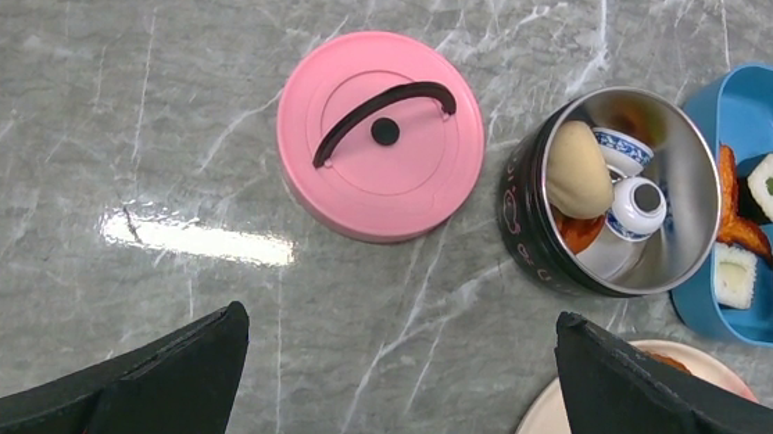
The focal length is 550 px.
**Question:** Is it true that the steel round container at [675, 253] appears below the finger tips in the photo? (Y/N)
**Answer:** N.

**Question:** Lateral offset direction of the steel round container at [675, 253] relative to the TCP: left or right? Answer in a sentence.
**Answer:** Aligning the TCP with the steel round container at [675, 253] requires a shift to the right.

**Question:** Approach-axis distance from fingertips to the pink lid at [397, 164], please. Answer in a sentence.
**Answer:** The fingertips would draw even with the pink lid at [397, 164] after a forward move of 16.0 cm.

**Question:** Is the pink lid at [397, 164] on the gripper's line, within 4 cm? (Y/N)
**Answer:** N

